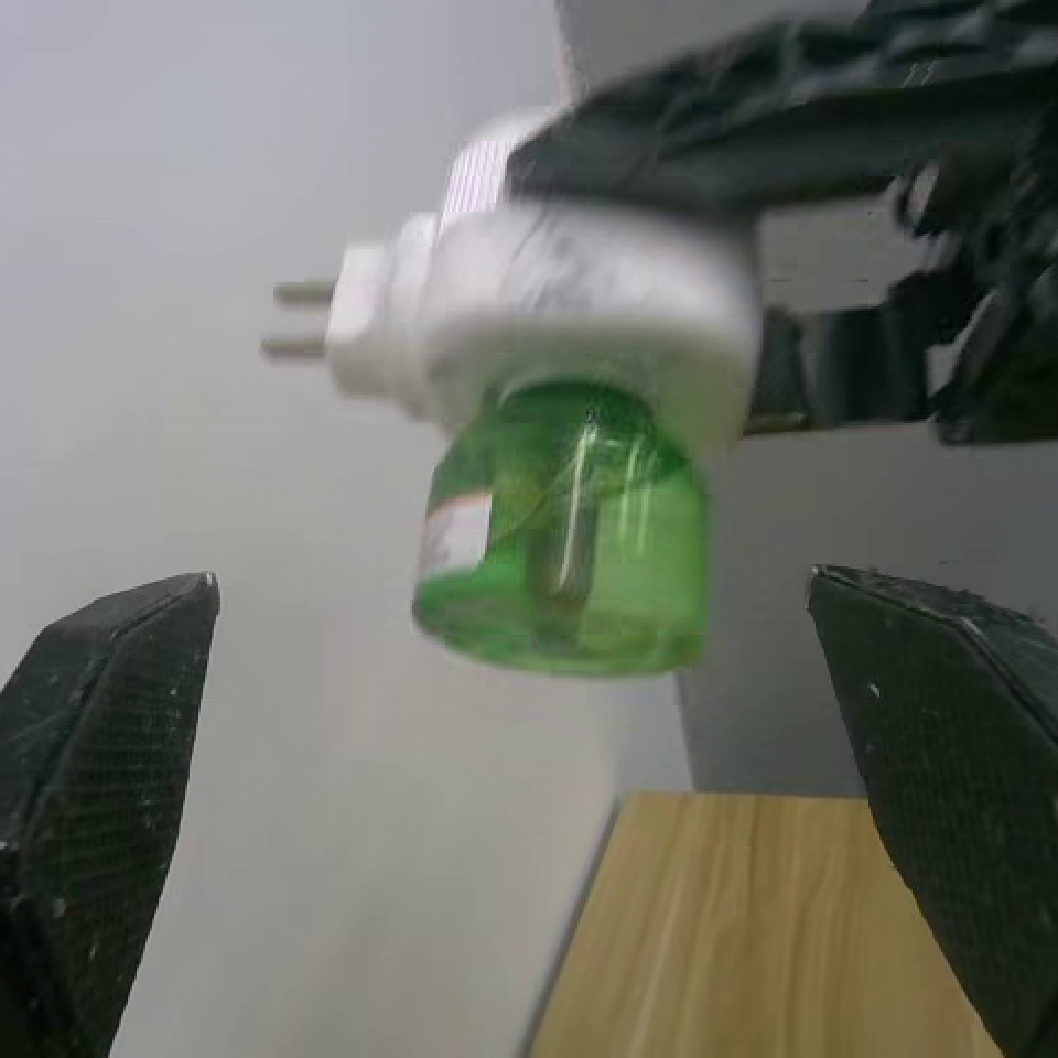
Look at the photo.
how wide would u say the translucent green liquid bottle is
(Unit: cm) Reply in plain English.
Answer:
I'd say 3.6cm.
Estimate the camera's range to the translucent green liquid bottle. (Unit: cm) Reply in plain English.
Answer:
10.5cm or so.
